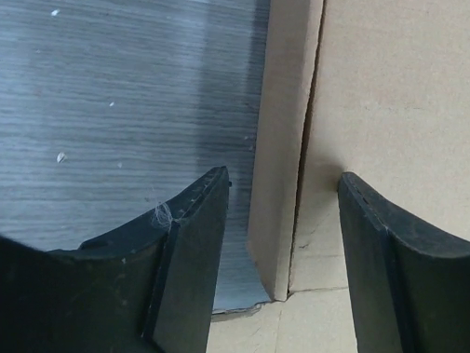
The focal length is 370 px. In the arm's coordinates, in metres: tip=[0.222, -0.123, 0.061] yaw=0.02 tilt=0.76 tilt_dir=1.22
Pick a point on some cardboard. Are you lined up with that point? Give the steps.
Cardboard: at (447, 99)
Spot straight below the gripper: (266, 162)
Gap right in the picture ≈ 0.078 m
Gap up in the picture ≈ 0.029 m
Picture right, in the arm's axes = (cos(yaw), sin(yaw)) = (cos(0.02), sin(0.02)) = (1.000, 0.020)
Picture up, in the arm's axes = (-sin(yaw), cos(yaw)) = (-0.020, 1.000)
Move = gap right · picture right + gap up · picture up = 0.078 · (1.000, 0.020) + 0.029 · (-0.020, 1.000) = (0.077, 0.031) m
New position = tip + move = (0.222, -0.123) + (0.077, 0.031) = (0.299, -0.092) m
Length of the move = √(0.077² + 0.031²) = 0.083 m
Lined up (within 0.02 m)? 0.083 ≥ 0.02, so no
